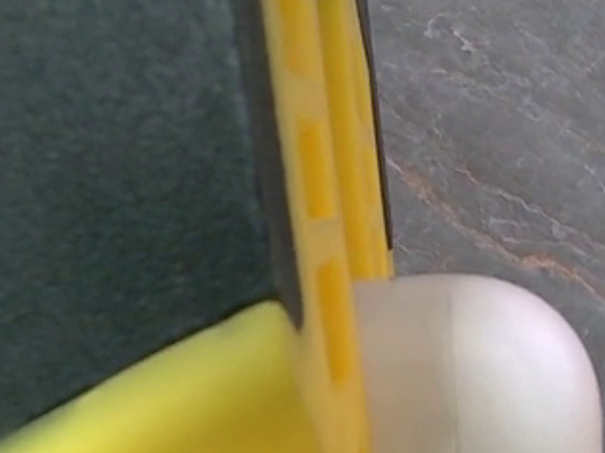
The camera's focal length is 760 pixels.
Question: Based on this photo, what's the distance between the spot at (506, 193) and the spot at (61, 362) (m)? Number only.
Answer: 0.393

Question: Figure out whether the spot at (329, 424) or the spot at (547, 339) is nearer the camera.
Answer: spot at (329, 424)

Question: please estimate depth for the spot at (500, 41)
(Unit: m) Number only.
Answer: 0.494

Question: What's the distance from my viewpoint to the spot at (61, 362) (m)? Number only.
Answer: 0.048

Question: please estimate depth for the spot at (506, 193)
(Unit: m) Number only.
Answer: 0.418

